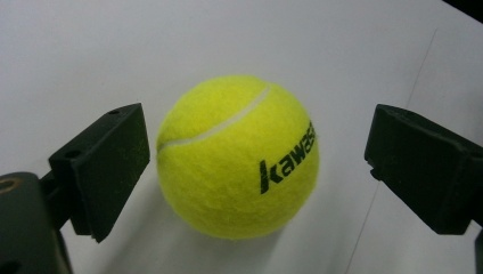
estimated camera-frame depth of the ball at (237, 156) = 7.4 centimeters.
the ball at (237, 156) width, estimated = 5.7 centimeters.
